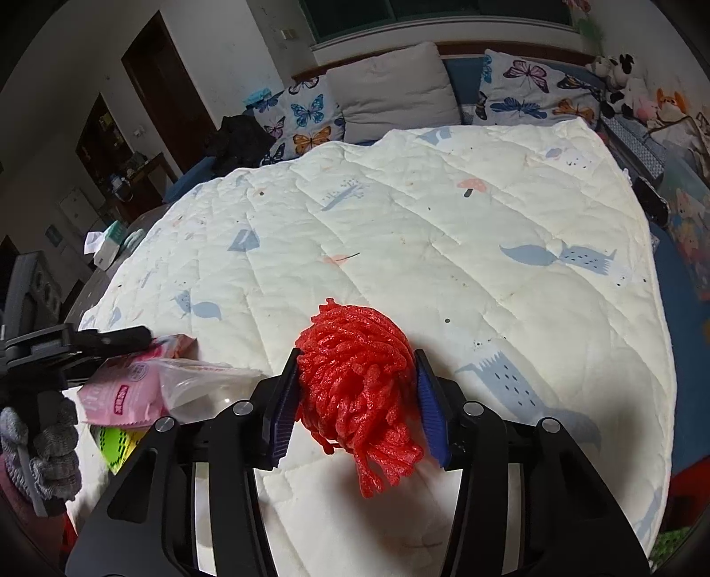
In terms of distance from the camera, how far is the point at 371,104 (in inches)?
44.42

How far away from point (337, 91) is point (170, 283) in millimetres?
1332

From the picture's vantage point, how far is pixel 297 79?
147.6cm

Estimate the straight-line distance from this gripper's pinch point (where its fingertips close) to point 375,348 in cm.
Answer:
2.9

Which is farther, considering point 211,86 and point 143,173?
point 143,173

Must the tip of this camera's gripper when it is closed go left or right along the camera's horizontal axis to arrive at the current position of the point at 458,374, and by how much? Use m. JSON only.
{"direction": "right", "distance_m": 0.052}

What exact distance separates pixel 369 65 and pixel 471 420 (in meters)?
1.459

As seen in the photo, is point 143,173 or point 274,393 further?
point 143,173

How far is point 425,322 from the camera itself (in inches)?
6.24

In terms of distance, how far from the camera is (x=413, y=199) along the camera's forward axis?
24.1 cm

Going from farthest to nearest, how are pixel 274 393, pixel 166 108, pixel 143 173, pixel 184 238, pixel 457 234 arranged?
1. pixel 143 173
2. pixel 166 108
3. pixel 184 238
4. pixel 457 234
5. pixel 274 393

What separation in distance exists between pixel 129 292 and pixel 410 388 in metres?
0.459

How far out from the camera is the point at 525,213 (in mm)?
188

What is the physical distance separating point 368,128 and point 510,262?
1.300 meters

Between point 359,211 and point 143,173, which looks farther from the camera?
point 143,173

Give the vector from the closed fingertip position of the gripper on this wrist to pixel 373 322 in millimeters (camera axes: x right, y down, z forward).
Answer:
(6, -21, -13)

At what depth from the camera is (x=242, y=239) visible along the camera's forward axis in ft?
0.953

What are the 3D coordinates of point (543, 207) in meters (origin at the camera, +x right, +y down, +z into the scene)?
(0.156, -0.066, 0.184)

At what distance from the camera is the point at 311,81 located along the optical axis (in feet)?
3.842

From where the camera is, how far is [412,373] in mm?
104

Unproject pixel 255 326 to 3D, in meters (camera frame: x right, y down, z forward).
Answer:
(-0.078, 0.030, 0.198)

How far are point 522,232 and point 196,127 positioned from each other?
265.7 centimetres

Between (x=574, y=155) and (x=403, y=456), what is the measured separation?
0.308m

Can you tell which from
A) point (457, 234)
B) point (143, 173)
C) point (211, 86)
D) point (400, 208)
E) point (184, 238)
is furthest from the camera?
point (143, 173)

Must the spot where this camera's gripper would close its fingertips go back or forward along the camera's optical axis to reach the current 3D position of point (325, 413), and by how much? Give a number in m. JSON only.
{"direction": "back", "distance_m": 0.037}

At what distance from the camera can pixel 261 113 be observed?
1.371 m

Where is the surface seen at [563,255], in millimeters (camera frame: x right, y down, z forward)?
(146, -22, 153)
